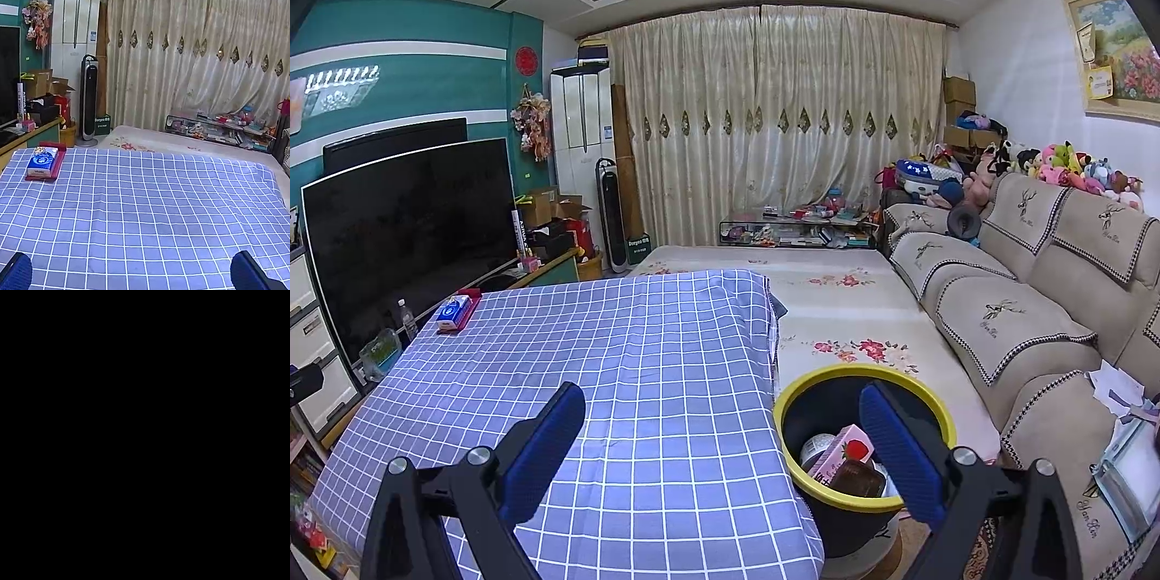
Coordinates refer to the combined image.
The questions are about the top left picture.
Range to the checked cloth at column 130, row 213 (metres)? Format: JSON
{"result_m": 0.406}

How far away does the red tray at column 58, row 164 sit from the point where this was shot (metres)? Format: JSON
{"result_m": 0.518}

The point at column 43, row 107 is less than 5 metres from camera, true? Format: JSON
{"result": true}

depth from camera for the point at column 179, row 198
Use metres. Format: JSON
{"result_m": 0.468}

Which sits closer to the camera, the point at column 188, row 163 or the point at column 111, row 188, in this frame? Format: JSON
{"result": "point at column 111, row 188"}

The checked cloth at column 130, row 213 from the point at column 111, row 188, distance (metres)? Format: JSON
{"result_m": 0.086}

